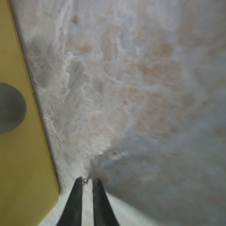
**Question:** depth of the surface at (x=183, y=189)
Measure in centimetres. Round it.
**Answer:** Its depth is about 8 cm.

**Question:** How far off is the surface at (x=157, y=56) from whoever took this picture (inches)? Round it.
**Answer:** About 3 in.

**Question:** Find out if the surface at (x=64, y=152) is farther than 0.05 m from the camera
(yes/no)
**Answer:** yes

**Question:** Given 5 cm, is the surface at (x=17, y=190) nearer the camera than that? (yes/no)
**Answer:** no

